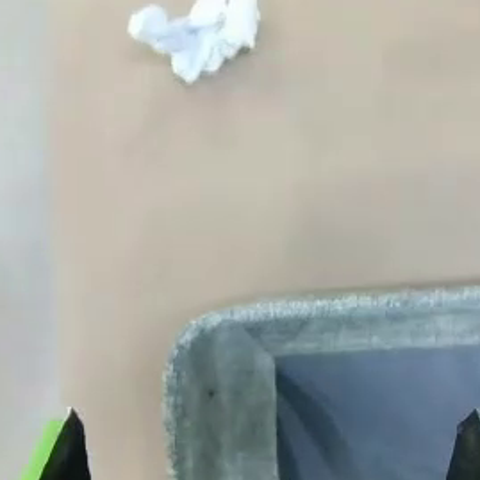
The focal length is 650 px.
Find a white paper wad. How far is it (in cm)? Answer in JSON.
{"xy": [195, 31], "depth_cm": 38.9}
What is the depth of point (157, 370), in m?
0.404
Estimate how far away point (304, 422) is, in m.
0.376
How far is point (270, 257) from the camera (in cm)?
39.4
